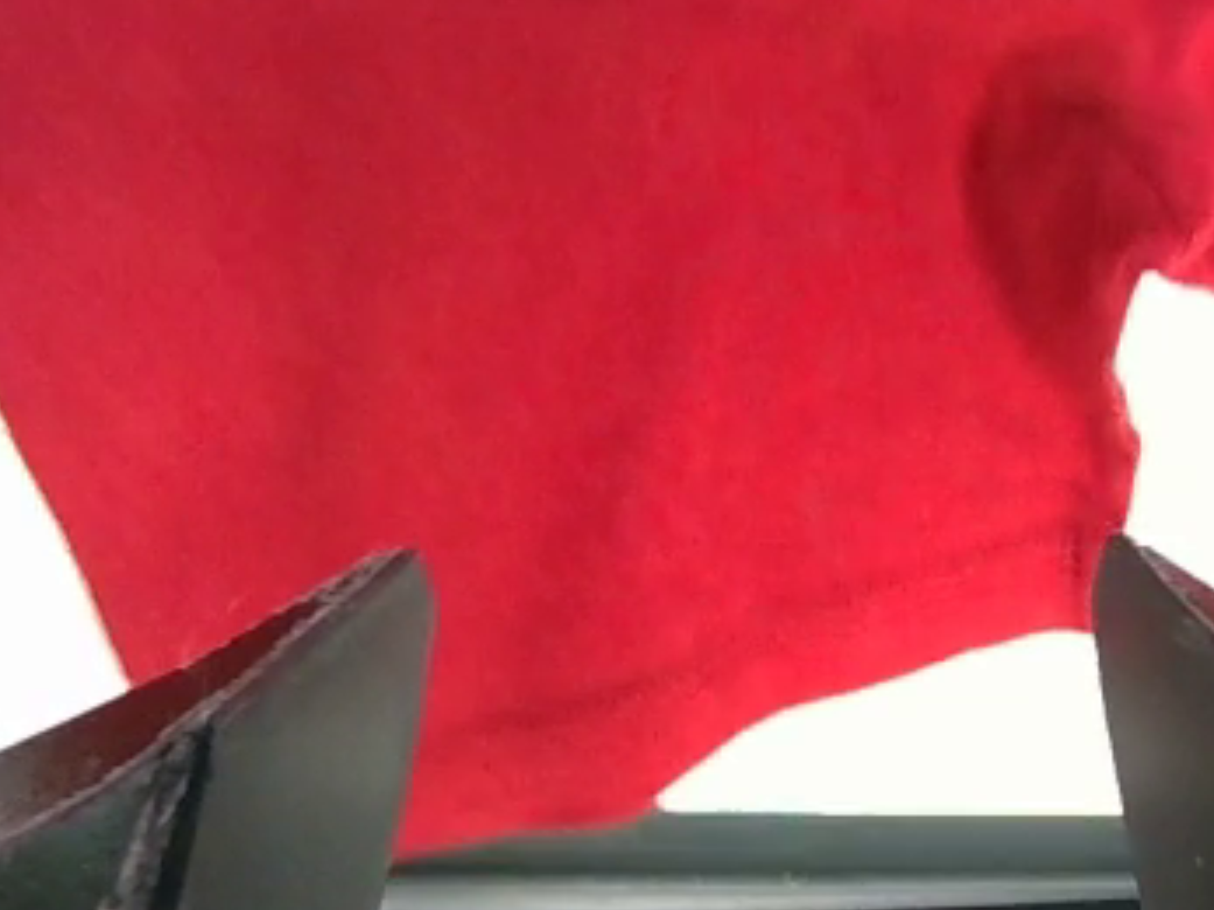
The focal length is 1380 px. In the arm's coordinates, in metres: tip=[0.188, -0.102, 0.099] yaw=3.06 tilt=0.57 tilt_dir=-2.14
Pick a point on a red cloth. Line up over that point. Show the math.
Red cloth: at (565, 78)
Going straight down, the gripper lands at: (599, 329)
Error right in the picture ≈ -0.003 m
Error up in the picture ≈ 0.042 m
Picture right, in the arm's axes = (cos(yaw), sin(yaw)) = (cos(3.06), sin(3.06)) = (-0.997, 0.082)
Picture up, in the arm's axes = (-sin(yaw), cos(yaw)) = (-0.082, -0.997)
Move = error right * picture right + error up * picture up = -0.003 * (-0.997, 0.082) + 0.042 * (-0.082, -0.997) = (0.000, -0.042) m
New position = tip + move = (0.188, -0.102) + (0.000, -0.042) = (0.188, -0.144) m
Length of the move = sqrt(0.000^2 + (-0.042)^2) = 0.042 m
Lined up to begin with (within 0.02 m)? 0.042 >= 0.02, so no
